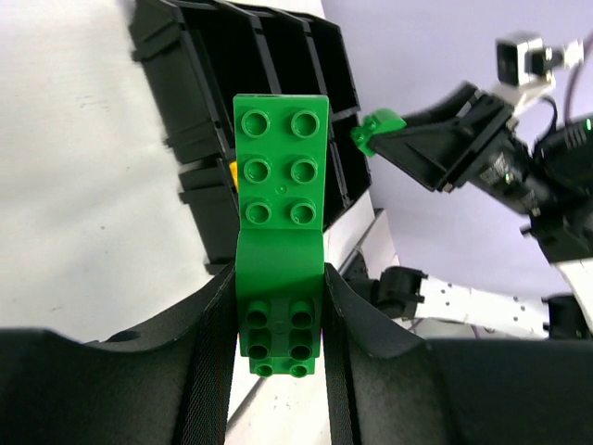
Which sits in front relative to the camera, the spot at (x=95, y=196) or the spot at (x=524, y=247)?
spot at (x=95, y=196)

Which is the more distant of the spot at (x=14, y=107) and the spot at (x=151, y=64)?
spot at (x=151, y=64)

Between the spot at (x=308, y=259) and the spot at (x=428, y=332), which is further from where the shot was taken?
spot at (x=428, y=332)

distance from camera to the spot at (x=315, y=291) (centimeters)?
12.7

